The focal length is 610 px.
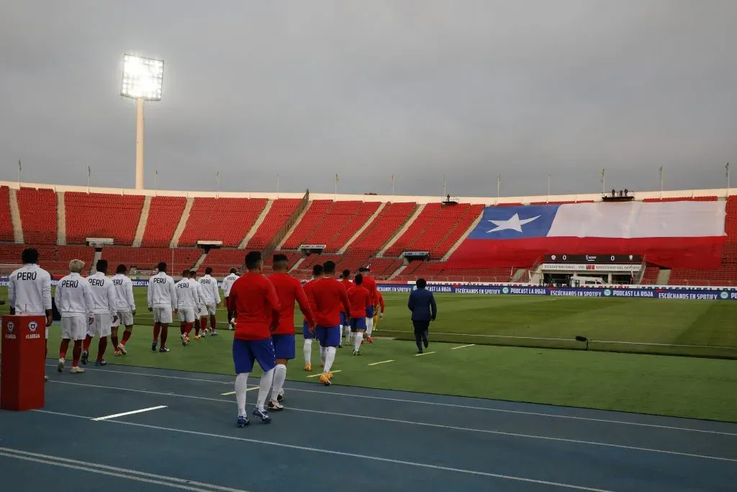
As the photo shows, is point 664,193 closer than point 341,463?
No

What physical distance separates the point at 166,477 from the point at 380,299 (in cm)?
1317

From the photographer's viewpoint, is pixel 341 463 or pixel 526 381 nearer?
pixel 341 463

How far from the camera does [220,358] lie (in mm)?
14734

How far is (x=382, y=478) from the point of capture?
6023 mm

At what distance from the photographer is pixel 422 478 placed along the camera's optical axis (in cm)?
606

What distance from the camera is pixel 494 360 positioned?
14.8m

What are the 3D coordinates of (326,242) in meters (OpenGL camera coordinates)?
(-5.22, 0.45, -75.69)

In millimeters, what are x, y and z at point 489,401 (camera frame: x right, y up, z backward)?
(1972, -2543, -9984)

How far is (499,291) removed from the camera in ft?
179

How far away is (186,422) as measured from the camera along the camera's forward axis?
8203 mm

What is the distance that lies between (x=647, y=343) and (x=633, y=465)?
13.6m

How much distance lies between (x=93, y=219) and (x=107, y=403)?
72.0 m

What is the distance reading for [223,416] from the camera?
8.67 m

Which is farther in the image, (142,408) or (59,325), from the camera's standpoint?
(59,325)

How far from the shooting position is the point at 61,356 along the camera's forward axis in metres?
12.5

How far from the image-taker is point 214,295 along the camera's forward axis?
19406 millimetres

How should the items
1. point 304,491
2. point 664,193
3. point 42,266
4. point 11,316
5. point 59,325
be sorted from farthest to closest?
1. point 664,193
2. point 42,266
3. point 59,325
4. point 11,316
5. point 304,491

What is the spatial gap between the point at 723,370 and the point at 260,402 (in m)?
10.9

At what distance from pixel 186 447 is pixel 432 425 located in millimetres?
3246

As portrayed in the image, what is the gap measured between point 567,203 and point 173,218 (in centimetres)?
5034

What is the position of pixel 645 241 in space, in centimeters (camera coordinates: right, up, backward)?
(2966, 46, -6525)

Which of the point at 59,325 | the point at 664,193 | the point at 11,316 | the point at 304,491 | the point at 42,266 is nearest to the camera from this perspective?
the point at 304,491
